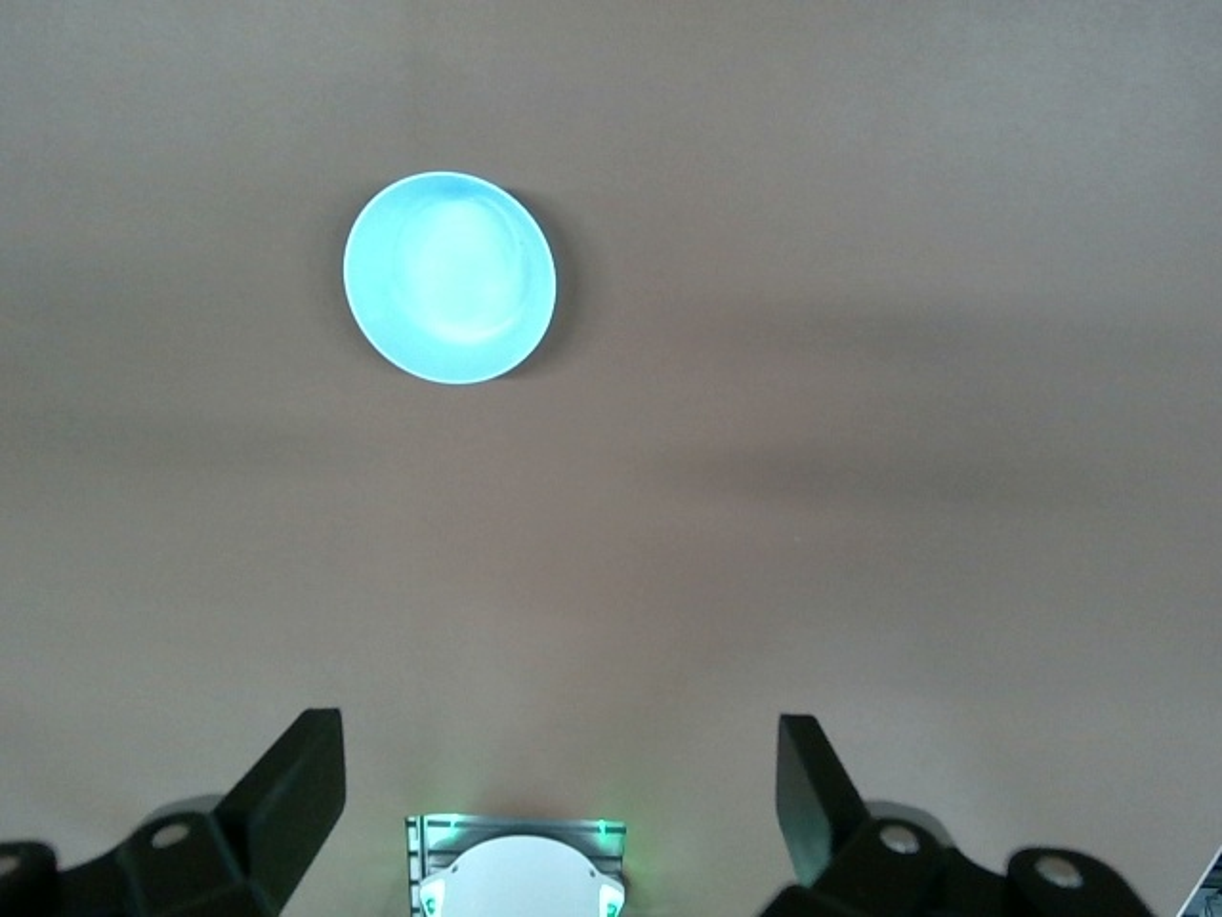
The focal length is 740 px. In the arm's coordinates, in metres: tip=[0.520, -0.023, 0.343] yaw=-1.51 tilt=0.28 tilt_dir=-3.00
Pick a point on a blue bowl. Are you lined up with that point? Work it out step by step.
Blue bowl: pixel (449, 281)
Spot straight below the gripper: (580, 350)
Error right in the image ~ -0.080 m
Error up in the image ~ 0.047 m
Image right, in the arm's axes = (cos(yaw), sin(yaw)) = (cos(-1.51), sin(-1.51)) = (0.061, -0.998)
Image up, in the arm's axes = (-sin(yaw), cos(yaw)) = (0.998, 0.061)
Move = error right * image right + error up * image up = -0.080 * (0.061, -0.998) + 0.047 * (0.998, 0.061) = (0.042, 0.083) m
Target = tip + move = (0.520, -0.023) + (0.042, 0.083) = (0.562, 0.060) m
Distance to move = sqrt(0.042**2 + 0.083**2) = 0.093 m
Lined up (within 0.02 m)? 0.093 >= 0.02, so no
